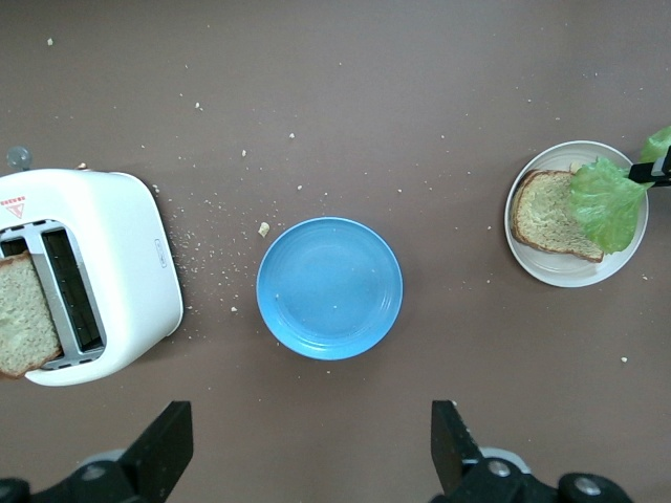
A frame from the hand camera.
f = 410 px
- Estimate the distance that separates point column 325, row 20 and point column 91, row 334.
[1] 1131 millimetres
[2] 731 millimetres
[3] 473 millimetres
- 3
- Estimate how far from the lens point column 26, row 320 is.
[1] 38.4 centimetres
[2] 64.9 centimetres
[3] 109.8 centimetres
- 1
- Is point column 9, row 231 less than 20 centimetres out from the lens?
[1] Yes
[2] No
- 2
